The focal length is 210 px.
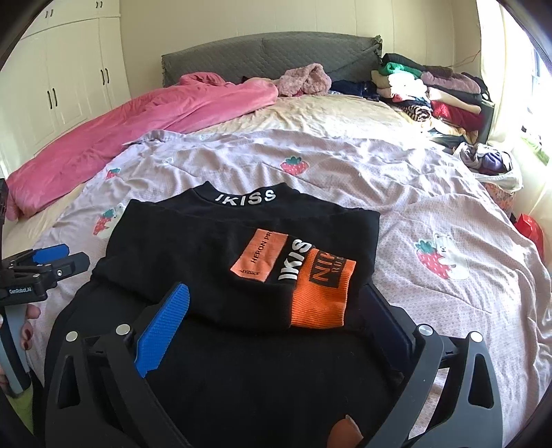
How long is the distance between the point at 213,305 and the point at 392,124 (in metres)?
0.958

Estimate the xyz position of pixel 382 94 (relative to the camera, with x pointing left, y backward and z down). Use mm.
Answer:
(-837, -1251, -1022)

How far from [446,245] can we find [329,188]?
21.7cm

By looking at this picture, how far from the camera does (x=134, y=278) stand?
8.03 inches

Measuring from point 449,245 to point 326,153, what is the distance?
29.8cm

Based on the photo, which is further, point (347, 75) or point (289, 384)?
point (347, 75)

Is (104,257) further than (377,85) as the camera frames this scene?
No

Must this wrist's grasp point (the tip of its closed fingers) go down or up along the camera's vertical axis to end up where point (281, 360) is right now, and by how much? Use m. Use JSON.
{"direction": "down", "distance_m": 0.078}

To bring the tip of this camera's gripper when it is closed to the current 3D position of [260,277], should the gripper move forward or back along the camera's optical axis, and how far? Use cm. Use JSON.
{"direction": "forward", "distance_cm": 8.1}

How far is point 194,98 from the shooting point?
0.790m

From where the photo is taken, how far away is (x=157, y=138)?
665 millimetres

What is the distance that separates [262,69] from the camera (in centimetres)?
153.2

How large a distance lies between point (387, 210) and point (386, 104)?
1.252 meters

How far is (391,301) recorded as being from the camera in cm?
19.1

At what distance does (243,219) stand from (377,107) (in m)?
1.181

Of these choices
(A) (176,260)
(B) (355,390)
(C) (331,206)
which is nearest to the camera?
(B) (355,390)

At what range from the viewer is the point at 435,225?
0.262 metres

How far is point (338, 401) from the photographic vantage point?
119mm

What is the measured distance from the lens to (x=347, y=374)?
0.136m

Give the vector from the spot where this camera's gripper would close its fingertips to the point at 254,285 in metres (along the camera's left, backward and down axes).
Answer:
(0.021, -0.070, 0.021)

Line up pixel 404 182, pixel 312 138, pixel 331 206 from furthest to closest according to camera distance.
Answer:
pixel 312 138 → pixel 404 182 → pixel 331 206

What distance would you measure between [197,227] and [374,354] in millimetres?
253

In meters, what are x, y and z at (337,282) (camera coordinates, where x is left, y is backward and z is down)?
(-0.061, -0.193, 0.054)

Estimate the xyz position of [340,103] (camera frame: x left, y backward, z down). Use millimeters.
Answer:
(-389, -1052, -725)

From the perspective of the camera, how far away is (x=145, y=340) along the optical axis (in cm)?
6.0

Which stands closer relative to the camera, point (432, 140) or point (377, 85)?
point (432, 140)

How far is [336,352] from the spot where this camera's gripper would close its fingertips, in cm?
9.3
